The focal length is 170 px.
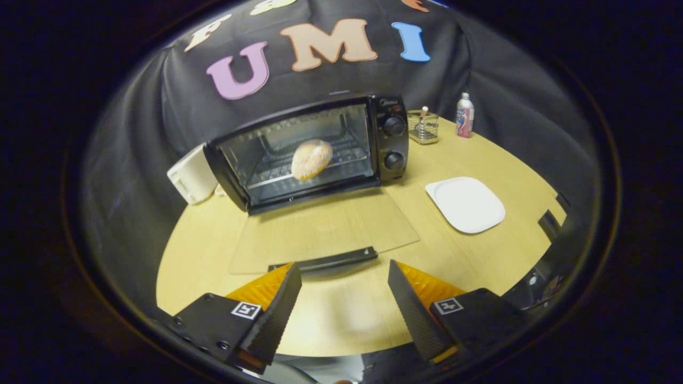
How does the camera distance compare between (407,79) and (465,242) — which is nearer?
(465,242)

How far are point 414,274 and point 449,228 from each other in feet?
0.608

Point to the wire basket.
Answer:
(425,132)

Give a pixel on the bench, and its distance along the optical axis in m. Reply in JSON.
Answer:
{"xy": [480, 256], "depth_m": 0.197}

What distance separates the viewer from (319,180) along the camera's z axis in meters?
0.334

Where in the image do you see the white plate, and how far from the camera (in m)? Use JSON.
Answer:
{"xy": [465, 204], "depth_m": 0.266}

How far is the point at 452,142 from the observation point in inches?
18.21

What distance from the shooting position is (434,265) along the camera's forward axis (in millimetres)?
209

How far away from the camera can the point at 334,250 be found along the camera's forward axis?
0.840 feet

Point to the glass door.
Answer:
[320,226]

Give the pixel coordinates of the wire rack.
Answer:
[277, 173]

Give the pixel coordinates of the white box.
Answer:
[193, 175]

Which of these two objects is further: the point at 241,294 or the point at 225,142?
the point at 225,142

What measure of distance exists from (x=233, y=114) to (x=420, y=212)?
81.0cm

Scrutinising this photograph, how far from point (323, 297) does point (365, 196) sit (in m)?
0.219

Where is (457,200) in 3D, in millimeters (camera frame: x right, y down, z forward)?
(208, 4, 277)

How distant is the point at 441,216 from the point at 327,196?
0.723 ft

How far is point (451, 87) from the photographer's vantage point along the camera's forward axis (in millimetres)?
582

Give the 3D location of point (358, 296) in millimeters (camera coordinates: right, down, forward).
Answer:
(17, 147, 196)

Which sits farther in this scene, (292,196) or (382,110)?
(292,196)

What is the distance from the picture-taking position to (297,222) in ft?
1.008

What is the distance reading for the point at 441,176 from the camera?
13.68 inches

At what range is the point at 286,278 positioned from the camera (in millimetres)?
107
